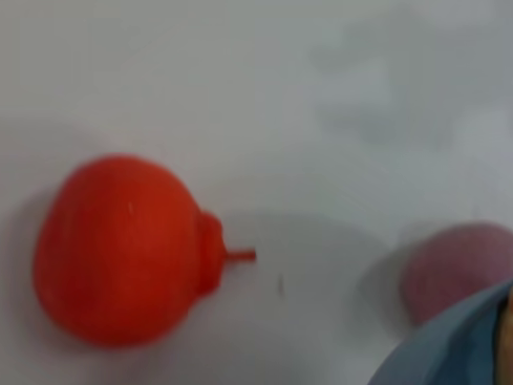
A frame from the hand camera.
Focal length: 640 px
- Is the red toy fruit at 130,252 more than 5.4 cm in width?
- Yes
- depth of the red toy fruit at 130,252
Round it.
- 24 cm
